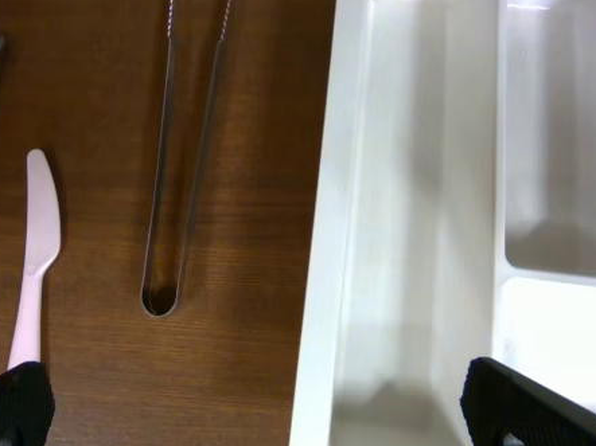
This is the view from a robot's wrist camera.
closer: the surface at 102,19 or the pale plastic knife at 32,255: The pale plastic knife at 32,255.
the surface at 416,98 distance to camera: 29.5 cm.
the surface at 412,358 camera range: 25.6 cm.
